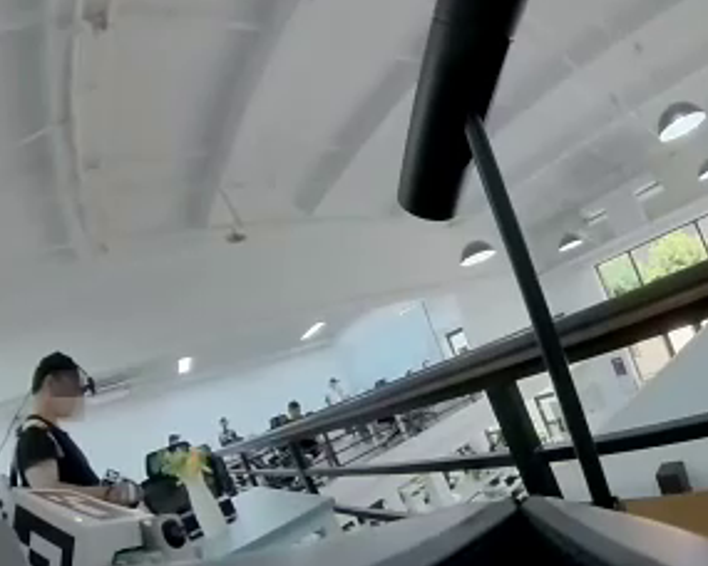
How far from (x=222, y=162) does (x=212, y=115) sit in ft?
2.131

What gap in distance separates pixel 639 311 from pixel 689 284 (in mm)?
87

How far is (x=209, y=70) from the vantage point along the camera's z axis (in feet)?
10.017

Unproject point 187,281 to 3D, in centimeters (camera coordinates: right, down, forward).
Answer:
(-219.8, -3.5, 527.6)

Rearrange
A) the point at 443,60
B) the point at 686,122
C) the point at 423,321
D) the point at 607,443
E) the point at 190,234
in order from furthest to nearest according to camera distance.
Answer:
the point at 423,321 → the point at 190,234 → the point at 686,122 → the point at 607,443 → the point at 443,60

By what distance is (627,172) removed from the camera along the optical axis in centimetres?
480.8

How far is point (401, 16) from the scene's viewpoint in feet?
9.476

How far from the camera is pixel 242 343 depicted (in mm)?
6154

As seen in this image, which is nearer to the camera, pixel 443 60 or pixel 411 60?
pixel 443 60

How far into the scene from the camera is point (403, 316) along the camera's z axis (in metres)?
6.191

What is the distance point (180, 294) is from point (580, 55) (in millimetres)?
5611

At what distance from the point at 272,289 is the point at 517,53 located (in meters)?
4.188

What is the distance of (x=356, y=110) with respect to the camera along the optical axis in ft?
12.894

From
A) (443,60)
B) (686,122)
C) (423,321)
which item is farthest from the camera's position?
(423,321)

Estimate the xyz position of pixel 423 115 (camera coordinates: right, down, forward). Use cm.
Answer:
(3.5, -9.7, 21.1)

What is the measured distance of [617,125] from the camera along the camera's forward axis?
4.099 metres

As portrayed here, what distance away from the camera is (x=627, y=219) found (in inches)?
187.51

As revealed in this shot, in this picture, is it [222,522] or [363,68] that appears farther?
[363,68]

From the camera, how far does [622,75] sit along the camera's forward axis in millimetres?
3403

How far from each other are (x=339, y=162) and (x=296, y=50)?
5.545ft

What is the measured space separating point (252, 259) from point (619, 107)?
528.1cm

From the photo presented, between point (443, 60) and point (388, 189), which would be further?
point (388, 189)

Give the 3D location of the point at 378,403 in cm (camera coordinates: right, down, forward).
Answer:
(5.5, 32.6, 102.5)
